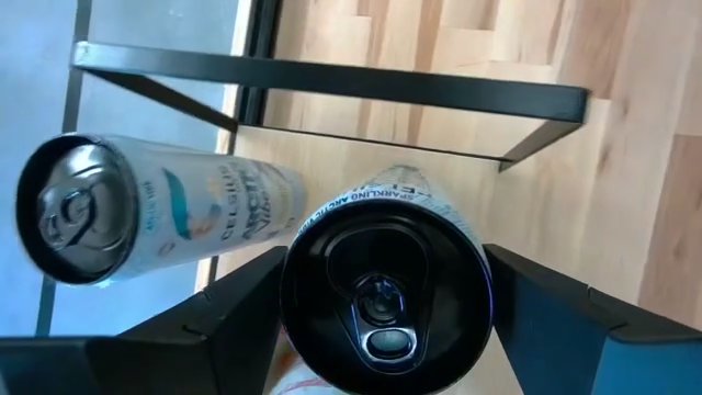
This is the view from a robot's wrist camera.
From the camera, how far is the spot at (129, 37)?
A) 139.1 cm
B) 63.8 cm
A) 139.1 cm
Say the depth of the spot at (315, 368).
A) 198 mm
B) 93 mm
B) 93 mm
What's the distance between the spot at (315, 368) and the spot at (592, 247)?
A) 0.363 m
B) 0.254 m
B) 0.254 m
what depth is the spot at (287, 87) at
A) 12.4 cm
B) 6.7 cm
A) 12.4 cm
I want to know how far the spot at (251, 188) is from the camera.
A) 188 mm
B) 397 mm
A) 188 mm
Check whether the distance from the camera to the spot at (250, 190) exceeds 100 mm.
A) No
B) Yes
B) Yes
